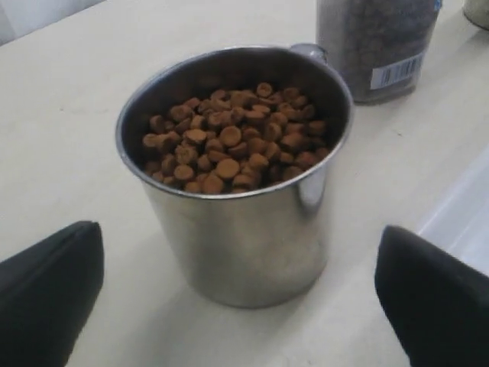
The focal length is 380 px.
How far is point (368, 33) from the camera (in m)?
0.210
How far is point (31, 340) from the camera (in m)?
0.089
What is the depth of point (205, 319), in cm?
16.2
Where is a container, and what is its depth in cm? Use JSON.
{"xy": [250, 250], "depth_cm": 12.8}
